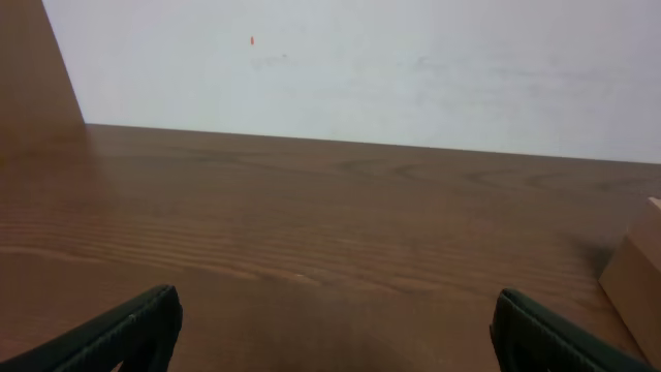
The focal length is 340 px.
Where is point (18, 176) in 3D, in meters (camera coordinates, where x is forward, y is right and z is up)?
(0.484, -0.459, 0.015)

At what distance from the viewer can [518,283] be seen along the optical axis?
1.102 feet

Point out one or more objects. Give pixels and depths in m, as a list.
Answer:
- brown panel (31,62): 0.545 m
- plain white wall (413,72): 0.550 m

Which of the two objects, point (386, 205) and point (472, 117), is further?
point (472, 117)

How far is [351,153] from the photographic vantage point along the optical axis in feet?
1.93

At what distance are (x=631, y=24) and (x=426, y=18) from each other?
300 millimetres

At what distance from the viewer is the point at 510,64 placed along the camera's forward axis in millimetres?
532

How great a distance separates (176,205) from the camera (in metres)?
0.43

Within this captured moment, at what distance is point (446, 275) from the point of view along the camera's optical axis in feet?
1.12

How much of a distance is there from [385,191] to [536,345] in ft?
1.34

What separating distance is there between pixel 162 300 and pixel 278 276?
0.837ft

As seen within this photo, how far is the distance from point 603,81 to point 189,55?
0.68 meters

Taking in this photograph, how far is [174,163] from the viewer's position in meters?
0.53

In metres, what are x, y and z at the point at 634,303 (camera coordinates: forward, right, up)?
(0.284, 0.258, -0.100)

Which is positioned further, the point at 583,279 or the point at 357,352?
the point at 583,279

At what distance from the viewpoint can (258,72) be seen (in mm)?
572

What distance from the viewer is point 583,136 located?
0.58 meters

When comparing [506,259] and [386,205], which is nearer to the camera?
[506,259]
